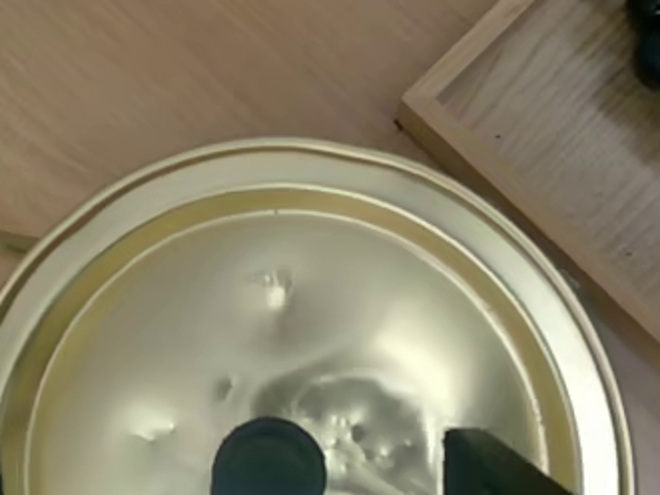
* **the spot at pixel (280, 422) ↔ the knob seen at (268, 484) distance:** 0.02 m
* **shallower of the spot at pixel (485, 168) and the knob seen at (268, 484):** the knob seen at (268, 484)
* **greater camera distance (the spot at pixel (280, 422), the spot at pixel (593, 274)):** the spot at pixel (593, 274)
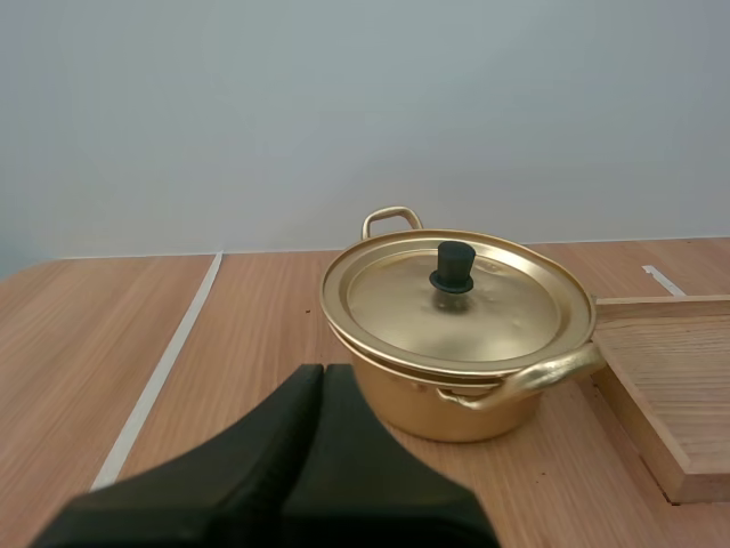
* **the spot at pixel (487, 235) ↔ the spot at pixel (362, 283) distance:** 0.11 m
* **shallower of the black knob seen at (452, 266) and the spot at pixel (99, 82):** the black knob seen at (452, 266)
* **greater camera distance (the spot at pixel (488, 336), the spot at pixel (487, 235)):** the spot at pixel (487, 235)
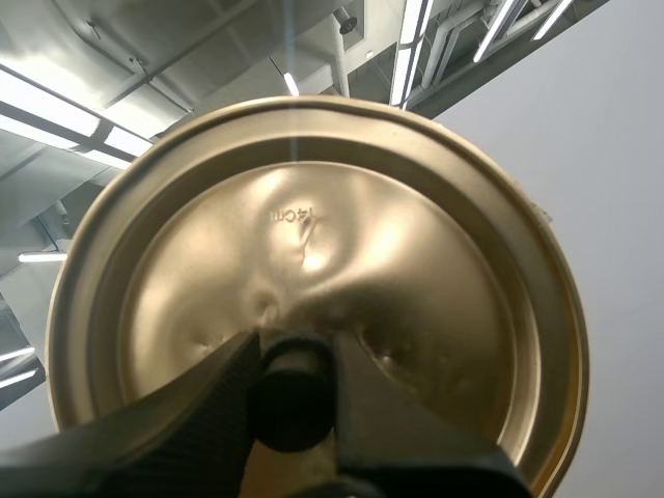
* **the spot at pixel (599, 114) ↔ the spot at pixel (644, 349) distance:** 0.22 m
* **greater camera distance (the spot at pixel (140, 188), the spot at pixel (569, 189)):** the spot at pixel (569, 189)
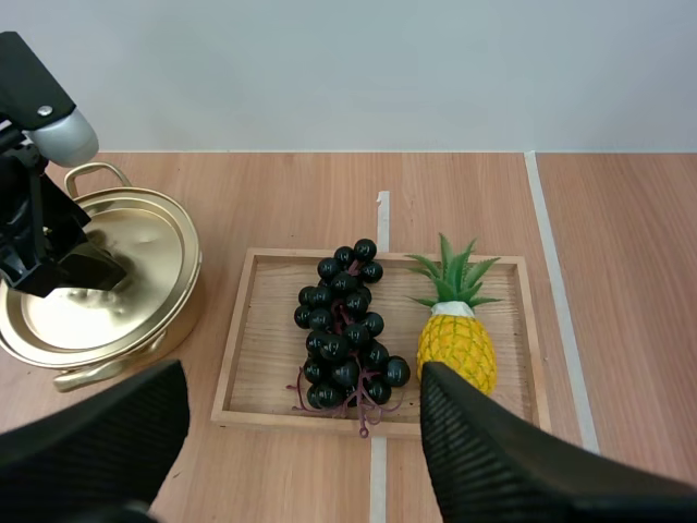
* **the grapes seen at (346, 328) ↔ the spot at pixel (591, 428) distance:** 0.21 m
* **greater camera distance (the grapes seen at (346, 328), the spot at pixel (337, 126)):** the spot at pixel (337, 126)
